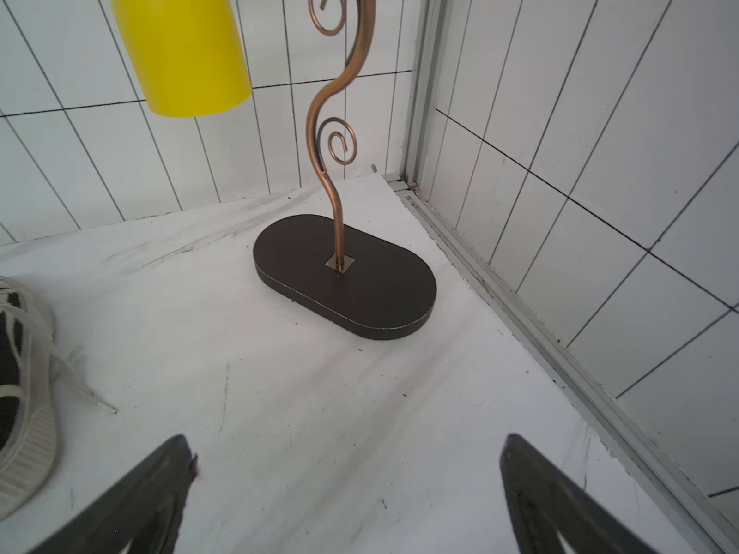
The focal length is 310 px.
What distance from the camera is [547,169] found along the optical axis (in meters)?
0.34

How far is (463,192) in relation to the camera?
0.46m

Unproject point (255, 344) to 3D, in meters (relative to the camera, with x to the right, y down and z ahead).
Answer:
(-0.112, 0.061, 0.291)

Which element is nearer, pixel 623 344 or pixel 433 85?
pixel 623 344

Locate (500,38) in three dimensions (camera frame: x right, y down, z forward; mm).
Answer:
(144, -248, 360)

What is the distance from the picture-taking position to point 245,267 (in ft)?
1.19

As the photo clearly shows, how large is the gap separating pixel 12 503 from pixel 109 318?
0.498ft

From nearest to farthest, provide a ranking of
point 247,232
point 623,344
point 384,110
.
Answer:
1. point 623,344
2. point 247,232
3. point 384,110

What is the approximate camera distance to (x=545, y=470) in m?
0.08

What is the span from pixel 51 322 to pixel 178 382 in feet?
0.52

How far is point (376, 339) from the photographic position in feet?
0.99

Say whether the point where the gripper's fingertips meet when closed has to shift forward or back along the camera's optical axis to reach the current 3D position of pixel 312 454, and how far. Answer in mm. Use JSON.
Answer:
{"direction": "forward", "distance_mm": 137}

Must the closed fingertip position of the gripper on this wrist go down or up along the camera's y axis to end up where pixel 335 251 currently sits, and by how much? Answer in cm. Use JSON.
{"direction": "up", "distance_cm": 7.8}

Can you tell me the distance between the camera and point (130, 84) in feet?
1.11

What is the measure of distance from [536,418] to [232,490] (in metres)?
0.24

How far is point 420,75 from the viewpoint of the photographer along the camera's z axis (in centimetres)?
46.3

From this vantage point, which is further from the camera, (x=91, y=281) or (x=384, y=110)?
(x=384, y=110)

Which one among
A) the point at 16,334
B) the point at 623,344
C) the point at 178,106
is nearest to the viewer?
the point at 178,106

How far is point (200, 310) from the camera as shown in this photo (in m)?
0.31

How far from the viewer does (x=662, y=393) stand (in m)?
0.29

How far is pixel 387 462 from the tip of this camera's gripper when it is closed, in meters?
0.16

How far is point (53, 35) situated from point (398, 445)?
486 millimetres

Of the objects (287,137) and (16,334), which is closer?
(16,334)

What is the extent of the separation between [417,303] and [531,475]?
0.23 metres

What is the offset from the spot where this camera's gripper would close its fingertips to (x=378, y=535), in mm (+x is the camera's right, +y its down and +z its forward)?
(13, 107, 109)

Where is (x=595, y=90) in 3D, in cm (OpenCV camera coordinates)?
(19.5, -15.2, 28.9)

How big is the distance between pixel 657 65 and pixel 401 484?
342mm
